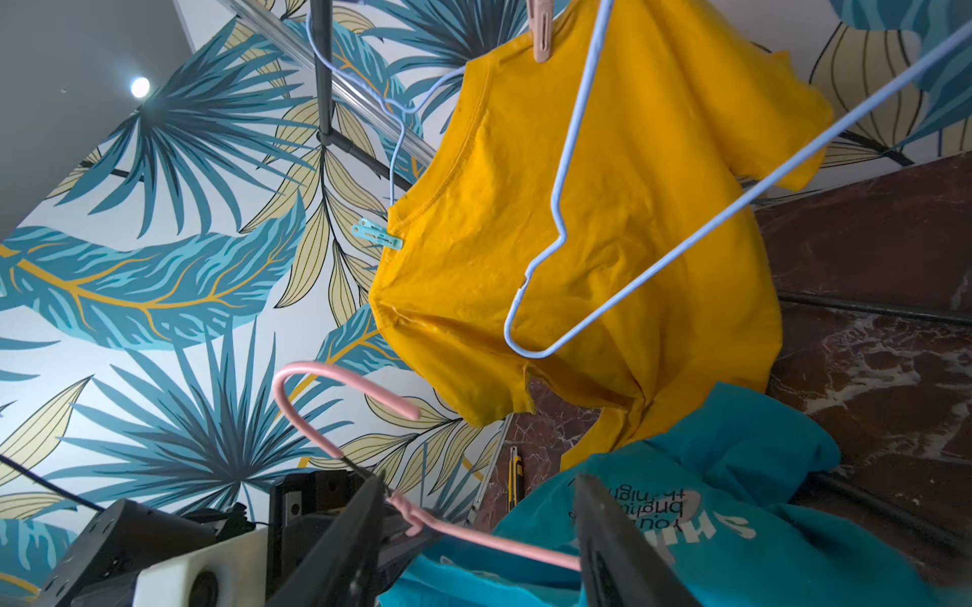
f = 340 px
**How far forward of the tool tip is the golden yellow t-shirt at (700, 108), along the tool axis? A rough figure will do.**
29 centimeters

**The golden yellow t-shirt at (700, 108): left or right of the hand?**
right

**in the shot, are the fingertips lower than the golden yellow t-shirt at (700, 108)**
yes

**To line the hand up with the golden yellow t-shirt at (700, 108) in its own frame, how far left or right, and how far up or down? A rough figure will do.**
right: 20 centimeters and up: 9 centimeters

